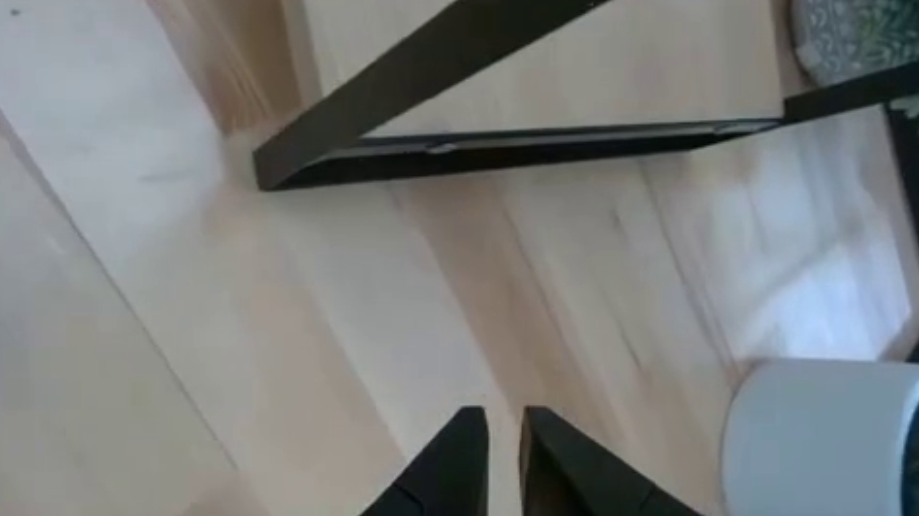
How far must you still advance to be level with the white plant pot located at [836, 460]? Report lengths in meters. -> Approx. 0.123 meters
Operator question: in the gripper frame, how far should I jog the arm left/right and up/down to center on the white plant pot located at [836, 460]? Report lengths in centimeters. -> Right: 14.9 centimeters and down: 8.5 centimeters
